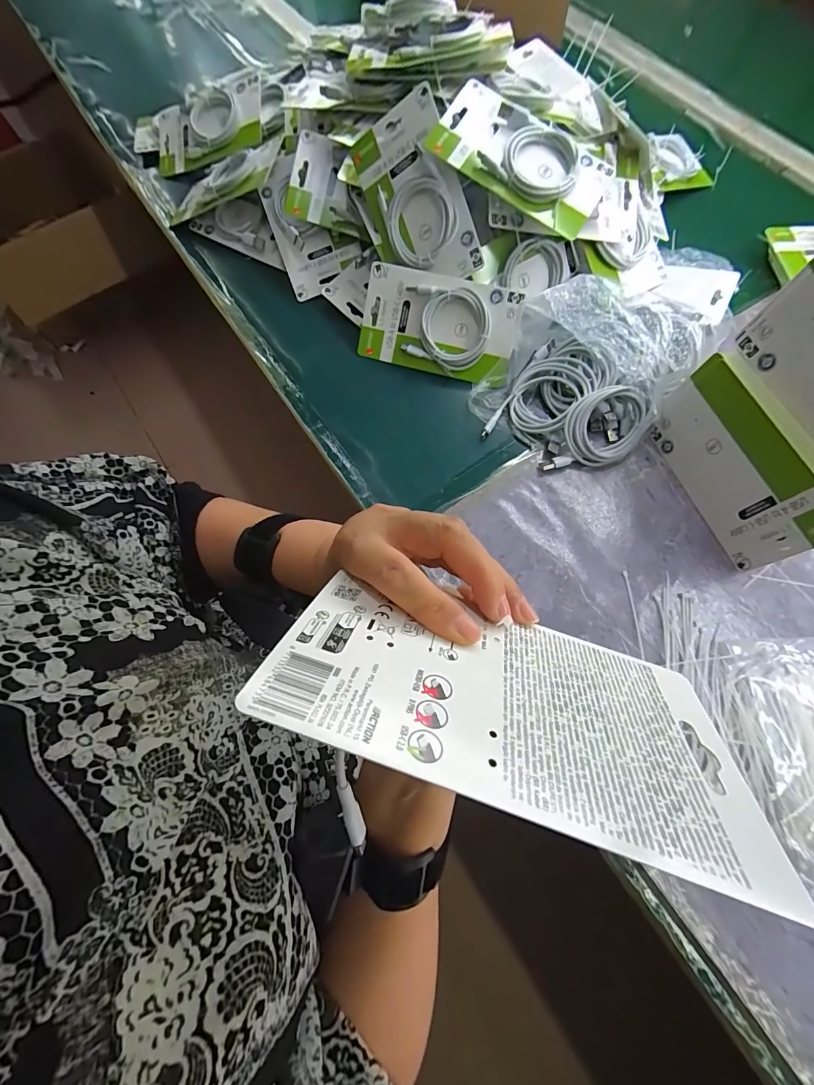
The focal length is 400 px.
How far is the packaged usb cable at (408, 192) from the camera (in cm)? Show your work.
Edges: (409, 93), (468, 278)
Actual size ≈ 21.3 cm
Apparent size = √((468 - 409)² + (278 - 93)²) = 194 px
Depth = focal length · actual size / apparent size = 400 · 21.3 / 194 = 43.9 cm
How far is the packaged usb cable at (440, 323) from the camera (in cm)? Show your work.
Edges: (363, 310), (516, 342)
Actual size ≈ 18.0 cm
Apparent size = √((516 - 363)² + (342 - 310)²) = 156 px
Depth = focal length · actual size / apparent size = 400 · 18.0 / 156 = 46.2 cm
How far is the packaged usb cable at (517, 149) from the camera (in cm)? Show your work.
Edges: (447, 108), (597, 207)
Actual size ≈ 18.3 cm
Apparent size = √((597 - 447)² + (207 - 108)²) = 180 px
Depth = focal length · actual size / apparent size = 400 · 18.3 / 180 = 40.7 cm
